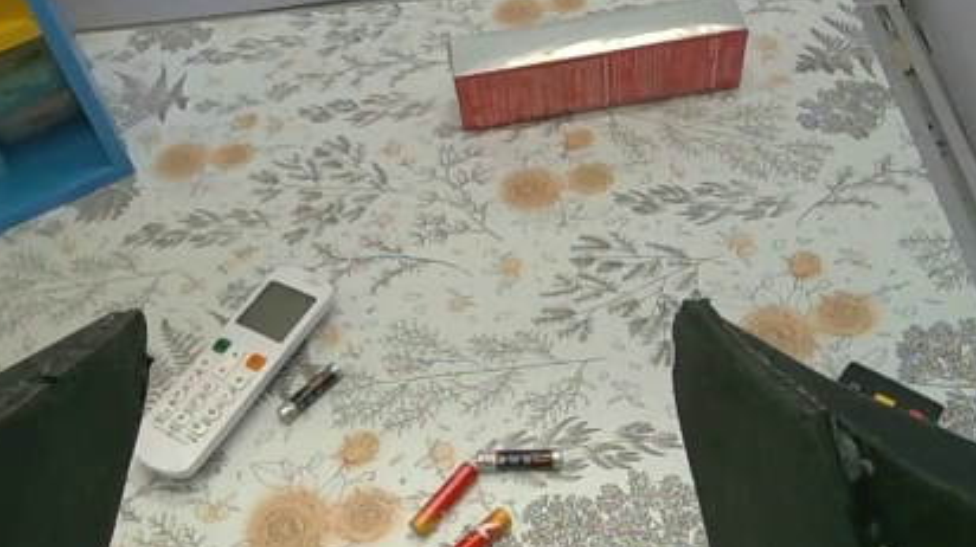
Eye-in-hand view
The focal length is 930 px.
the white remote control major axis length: 14.1 cm.
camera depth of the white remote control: 50.9 cm.
